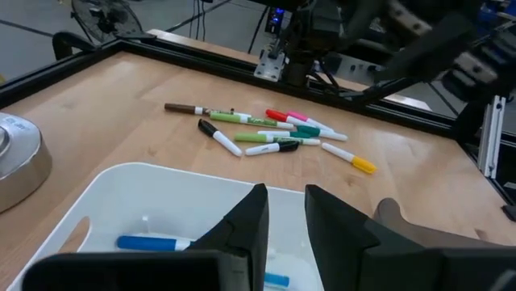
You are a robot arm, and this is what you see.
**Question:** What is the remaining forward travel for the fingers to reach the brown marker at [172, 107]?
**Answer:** 11.9 inches

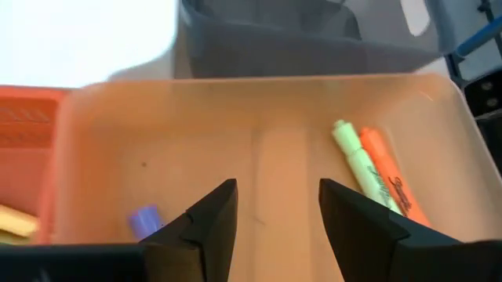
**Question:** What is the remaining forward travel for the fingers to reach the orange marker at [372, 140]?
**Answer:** 4.2 inches

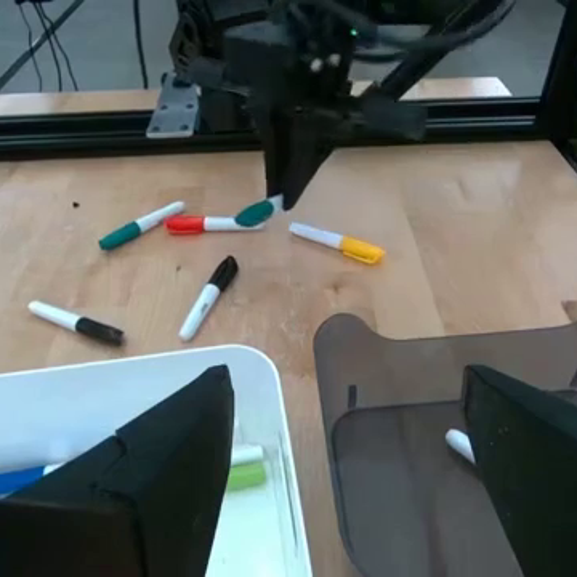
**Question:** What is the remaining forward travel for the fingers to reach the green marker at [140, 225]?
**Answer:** 13.9 inches

